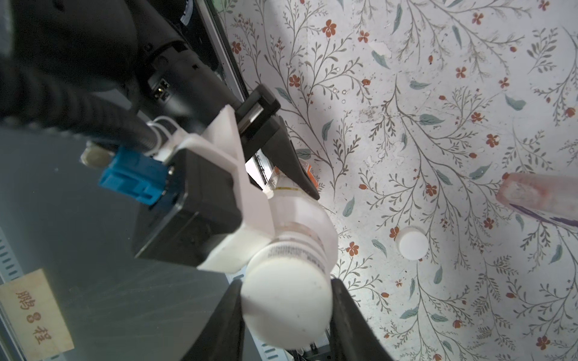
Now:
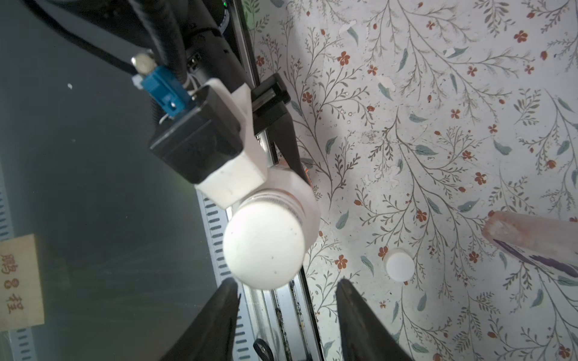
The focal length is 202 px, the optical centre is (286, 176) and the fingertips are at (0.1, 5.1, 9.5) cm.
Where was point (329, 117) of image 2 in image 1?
[321, 99]
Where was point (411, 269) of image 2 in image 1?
[425, 245]
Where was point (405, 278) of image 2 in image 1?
[420, 255]
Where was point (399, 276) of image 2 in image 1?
[413, 254]
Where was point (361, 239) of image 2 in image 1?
[370, 223]
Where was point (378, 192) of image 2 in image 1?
[384, 173]
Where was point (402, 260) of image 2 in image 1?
[415, 238]
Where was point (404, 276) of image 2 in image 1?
[418, 254]
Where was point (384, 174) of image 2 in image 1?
[388, 152]
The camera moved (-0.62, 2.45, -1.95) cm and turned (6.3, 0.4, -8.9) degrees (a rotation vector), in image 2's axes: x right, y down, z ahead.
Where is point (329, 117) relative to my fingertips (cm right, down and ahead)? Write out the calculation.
Match in image 1: (321, 99)
Lens distortion: small, but non-square pixels can throw off triangulation
Estimated depth ≈ 30.8 cm
Right of the camera ≈ 6.5 cm
Down from the camera ≈ -8.5 cm
Offset = (right, down, depth) - fingertips = (6.5, -8.5, 30.8) - (0.1, 5.1, 9.5) = (6.4, -13.6, 21.3) cm
Between the fingers? no
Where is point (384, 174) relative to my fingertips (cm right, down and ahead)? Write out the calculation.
Match in image 1: (388, 152)
Lens distortion: small, but non-square pixels can throw off triangulation
Estimated depth ≈ 30.0 cm
Right of the camera = (x - centre x) · depth / focal length = (384 - 286) · 30.0 / 202 = 14.6 cm
Down from the camera = (y - centre y) · depth / focal length = (174 - 176) · 30.0 / 202 = -0.3 cm
Offset = (right, down, depth) - fingertips = (14.6, -0.3, 30.0) - (0.1, 5.1, 9.5) = (14.5, -5.4, 20.5) cm
Between the fingers? no
